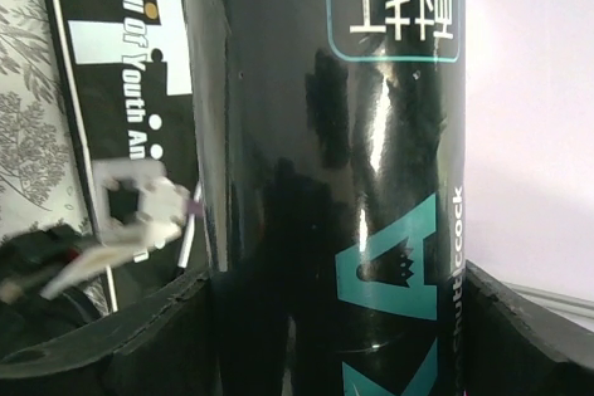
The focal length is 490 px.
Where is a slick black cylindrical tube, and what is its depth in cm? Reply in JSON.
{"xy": [326, 3], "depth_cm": 9.0}
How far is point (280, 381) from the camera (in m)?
0.103
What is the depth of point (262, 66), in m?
0.093
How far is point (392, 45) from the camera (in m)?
0.094
